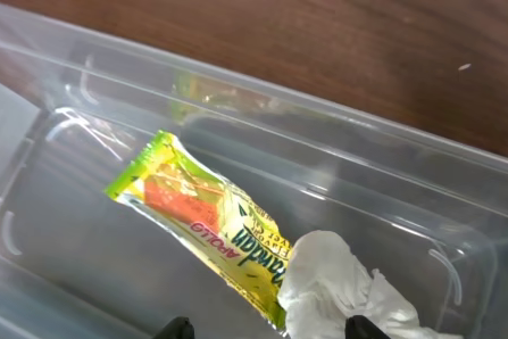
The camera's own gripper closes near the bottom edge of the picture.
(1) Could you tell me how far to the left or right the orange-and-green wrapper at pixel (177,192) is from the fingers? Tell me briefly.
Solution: Close to 50 mm to the left.
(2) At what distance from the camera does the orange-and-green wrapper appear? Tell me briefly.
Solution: Around 215 mm.
